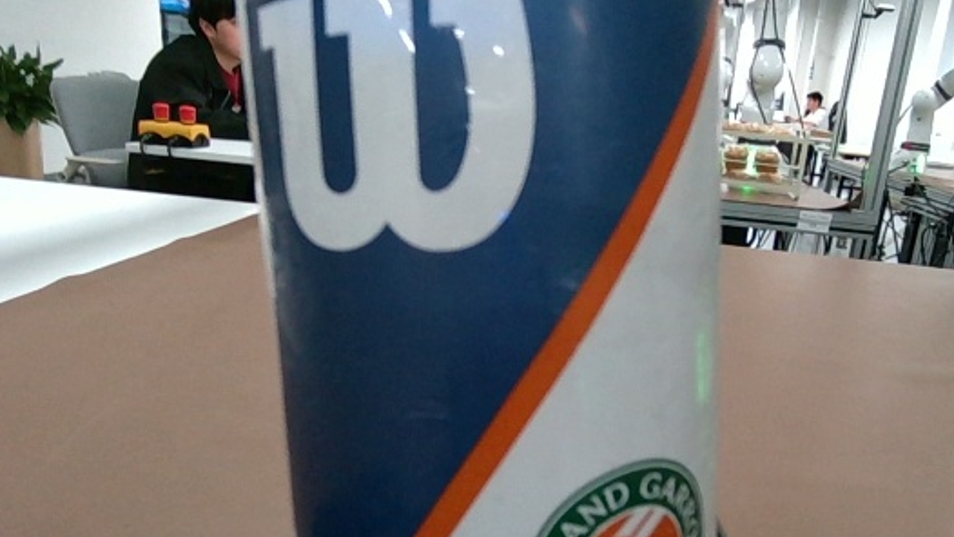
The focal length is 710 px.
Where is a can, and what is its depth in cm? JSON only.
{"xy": [477, 273], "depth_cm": 8.3}
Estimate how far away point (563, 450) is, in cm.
8.8
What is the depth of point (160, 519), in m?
0.349
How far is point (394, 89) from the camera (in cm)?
8.0
